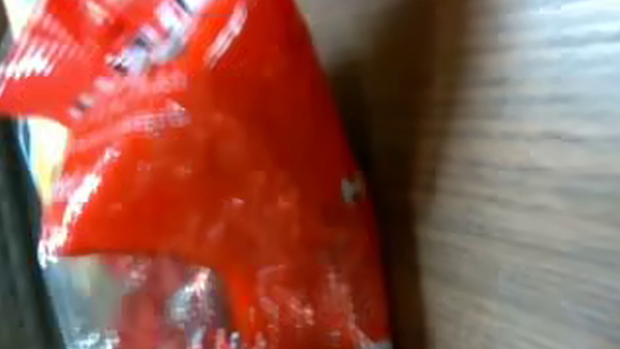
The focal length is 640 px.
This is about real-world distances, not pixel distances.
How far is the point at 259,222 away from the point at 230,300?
0.016 m

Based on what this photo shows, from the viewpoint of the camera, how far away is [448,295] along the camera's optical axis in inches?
4.72

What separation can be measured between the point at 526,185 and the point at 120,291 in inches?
3.19

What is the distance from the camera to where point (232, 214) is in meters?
0.114

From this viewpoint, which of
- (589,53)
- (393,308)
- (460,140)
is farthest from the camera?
(393,308)

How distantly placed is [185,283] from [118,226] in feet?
0.056

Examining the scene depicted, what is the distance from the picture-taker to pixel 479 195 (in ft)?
0.358

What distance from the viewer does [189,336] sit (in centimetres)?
12.4

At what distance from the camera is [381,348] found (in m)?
0.127

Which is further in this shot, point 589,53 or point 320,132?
point 320,132

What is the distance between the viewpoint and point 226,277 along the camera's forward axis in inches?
4.55

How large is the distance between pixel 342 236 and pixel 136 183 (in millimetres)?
40

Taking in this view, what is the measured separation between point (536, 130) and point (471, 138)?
0.014 m

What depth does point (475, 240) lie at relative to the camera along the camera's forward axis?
0.366 ft

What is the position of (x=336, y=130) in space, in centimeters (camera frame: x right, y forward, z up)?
(0.5, 12.4, 0.8)

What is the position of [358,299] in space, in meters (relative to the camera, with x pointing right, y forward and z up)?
(0.009, 0.124, -0.025)

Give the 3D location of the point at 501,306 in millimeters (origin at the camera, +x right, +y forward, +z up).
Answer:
(33, 108, -23)

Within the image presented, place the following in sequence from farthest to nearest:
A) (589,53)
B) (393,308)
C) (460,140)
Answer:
1. (393,308)
2. (460,140)
3. (589,53)

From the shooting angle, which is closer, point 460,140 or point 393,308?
point 460,140

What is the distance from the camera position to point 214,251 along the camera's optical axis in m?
0.115

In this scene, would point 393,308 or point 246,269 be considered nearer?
point 246,269

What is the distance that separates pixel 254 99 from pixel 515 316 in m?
0.057

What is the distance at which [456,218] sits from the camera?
115 mm
